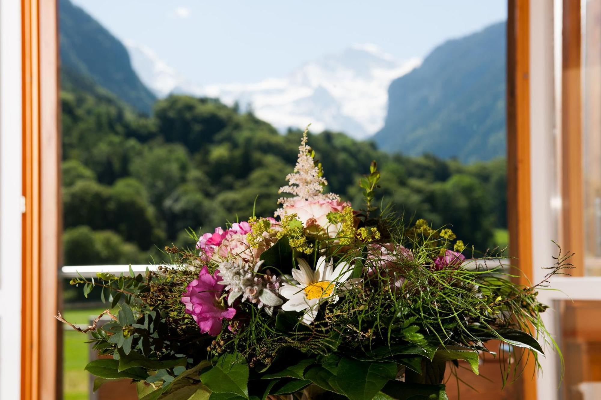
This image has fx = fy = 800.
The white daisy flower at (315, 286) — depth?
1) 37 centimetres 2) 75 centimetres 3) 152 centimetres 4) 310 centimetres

2

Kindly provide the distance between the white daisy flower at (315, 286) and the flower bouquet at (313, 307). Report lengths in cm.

2 centimetres

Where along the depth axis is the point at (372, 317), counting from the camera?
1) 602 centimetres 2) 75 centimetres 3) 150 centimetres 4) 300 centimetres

2

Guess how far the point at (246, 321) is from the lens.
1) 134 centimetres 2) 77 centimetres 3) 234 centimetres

2

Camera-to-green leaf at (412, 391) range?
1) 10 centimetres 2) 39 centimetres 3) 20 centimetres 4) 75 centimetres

4

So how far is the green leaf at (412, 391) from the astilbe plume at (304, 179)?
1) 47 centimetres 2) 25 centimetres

2

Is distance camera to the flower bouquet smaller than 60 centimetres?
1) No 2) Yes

1

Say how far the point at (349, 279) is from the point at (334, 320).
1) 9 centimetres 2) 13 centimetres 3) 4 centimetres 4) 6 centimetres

3

